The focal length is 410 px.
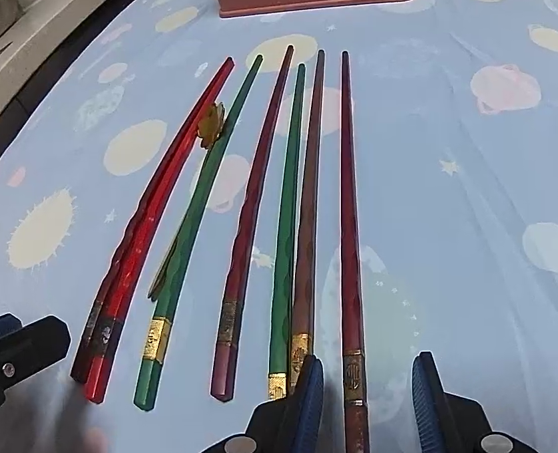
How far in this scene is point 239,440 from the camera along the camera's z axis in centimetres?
7.9

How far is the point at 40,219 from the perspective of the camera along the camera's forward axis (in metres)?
0.258

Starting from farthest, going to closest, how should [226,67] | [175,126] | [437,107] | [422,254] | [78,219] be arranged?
[226,67]
[175,126]
[78,219]
[437,107]
[422,254]

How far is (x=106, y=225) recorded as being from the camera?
0.746 ft

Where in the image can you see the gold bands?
(156, 339)

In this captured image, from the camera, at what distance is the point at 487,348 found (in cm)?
12.5

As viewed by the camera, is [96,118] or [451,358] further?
[96,118]

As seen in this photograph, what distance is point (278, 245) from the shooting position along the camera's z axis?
0.179 meters

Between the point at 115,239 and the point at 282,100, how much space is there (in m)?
0.126

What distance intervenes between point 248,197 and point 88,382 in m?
0.117

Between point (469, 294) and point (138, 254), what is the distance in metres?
0.156

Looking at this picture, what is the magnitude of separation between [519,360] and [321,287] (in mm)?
80

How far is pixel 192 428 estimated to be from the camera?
14.2cm

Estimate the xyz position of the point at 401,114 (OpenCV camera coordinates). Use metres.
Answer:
(0.063, -0.061, 0.207)

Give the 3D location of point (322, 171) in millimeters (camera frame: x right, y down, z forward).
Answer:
(21, -27, 198)

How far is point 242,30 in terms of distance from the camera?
330 mm

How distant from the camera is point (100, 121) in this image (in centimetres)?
30.5

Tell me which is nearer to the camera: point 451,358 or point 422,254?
point 451,358
